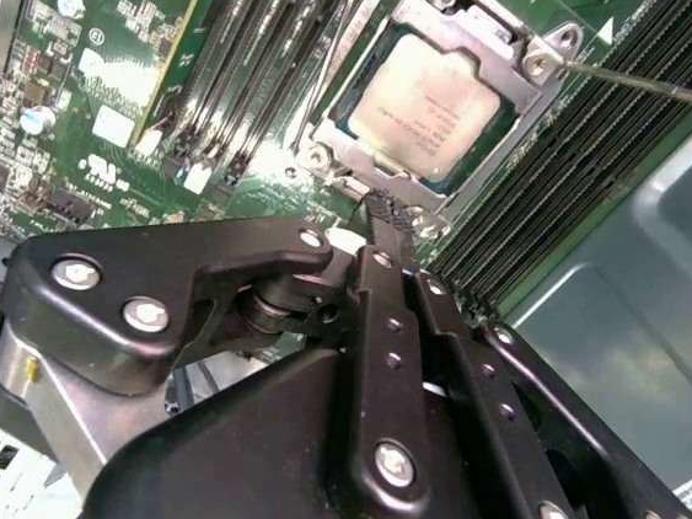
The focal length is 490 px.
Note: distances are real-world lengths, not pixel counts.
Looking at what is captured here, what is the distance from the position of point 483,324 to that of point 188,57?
0.122 m

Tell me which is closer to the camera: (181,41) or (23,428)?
(23,428)

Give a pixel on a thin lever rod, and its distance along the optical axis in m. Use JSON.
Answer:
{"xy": [649, 86], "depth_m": 0.129}

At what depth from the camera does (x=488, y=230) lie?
8.02 inches

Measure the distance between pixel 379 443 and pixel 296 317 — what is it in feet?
0.169

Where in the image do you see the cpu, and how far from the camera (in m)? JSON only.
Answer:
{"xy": [430, 110], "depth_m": 0.172}

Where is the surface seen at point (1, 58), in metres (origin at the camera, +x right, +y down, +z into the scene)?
(-0.121, -0.071, 0.169)

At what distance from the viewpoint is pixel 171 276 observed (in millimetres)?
79

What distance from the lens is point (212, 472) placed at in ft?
0.186

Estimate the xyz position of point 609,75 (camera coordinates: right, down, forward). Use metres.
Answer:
(0.078, -0.054, 0.144)

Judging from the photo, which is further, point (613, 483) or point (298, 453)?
point (613, 483)

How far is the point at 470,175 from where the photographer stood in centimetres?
19.1

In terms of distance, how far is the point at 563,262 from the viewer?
0.210m

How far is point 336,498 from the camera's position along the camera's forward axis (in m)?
0.060

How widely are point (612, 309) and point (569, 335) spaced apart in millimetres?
20

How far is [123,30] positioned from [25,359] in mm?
139

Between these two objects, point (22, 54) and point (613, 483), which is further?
point (22, 54)

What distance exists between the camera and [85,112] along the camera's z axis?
18.2 cm

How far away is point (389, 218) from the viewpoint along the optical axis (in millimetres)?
154
